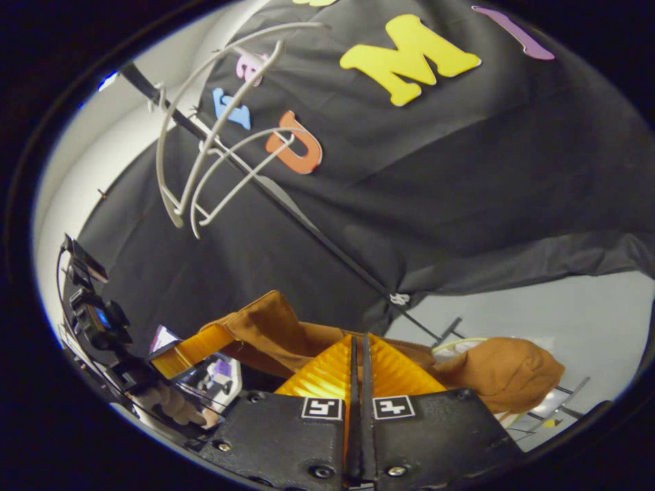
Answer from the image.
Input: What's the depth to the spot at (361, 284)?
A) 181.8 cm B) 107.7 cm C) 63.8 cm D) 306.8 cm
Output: B
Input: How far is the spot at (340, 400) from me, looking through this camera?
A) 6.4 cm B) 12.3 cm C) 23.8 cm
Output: A
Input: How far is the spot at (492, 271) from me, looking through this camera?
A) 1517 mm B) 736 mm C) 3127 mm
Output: B
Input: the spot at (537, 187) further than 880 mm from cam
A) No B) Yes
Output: A
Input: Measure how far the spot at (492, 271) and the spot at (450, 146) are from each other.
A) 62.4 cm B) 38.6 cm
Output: A
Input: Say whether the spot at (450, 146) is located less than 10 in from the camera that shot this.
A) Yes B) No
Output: B
